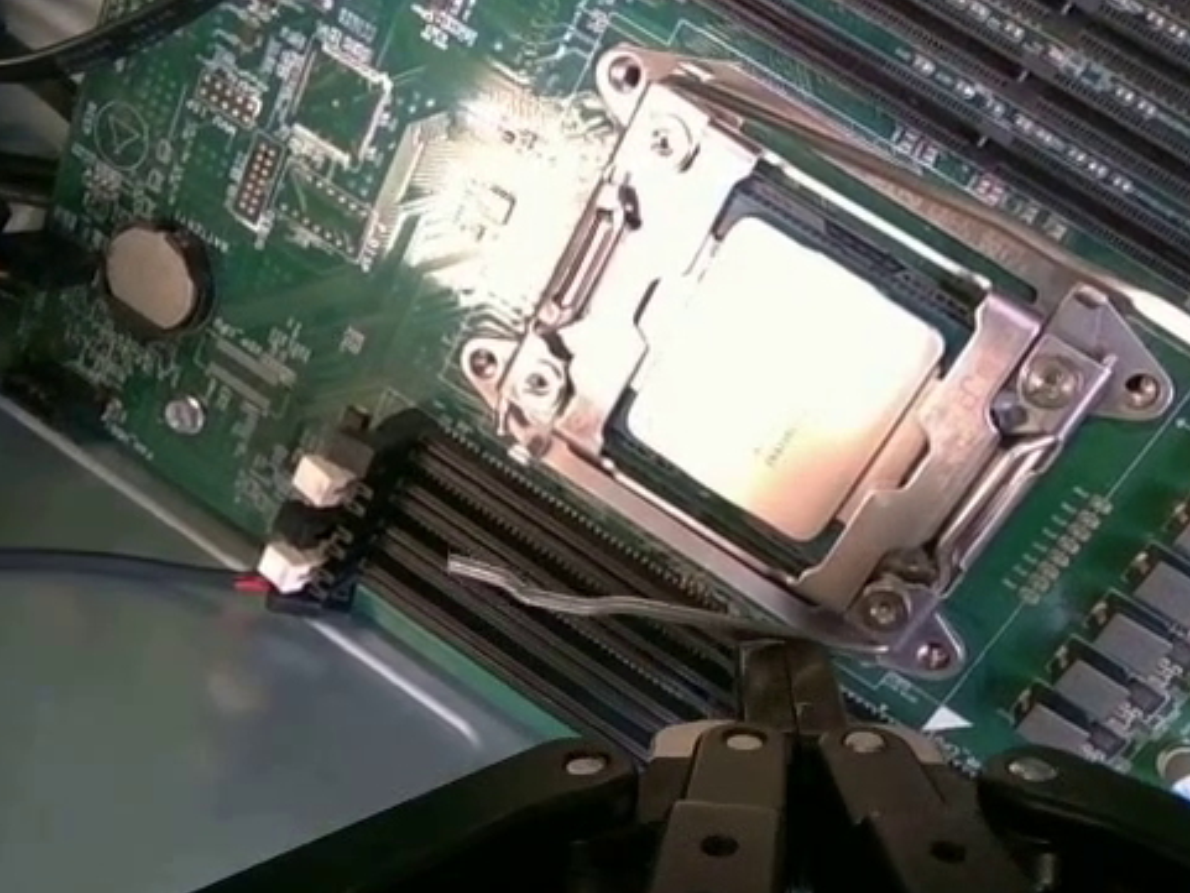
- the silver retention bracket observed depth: 145 mm
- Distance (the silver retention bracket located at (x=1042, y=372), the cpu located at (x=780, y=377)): 40 mm
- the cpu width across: 39 mm
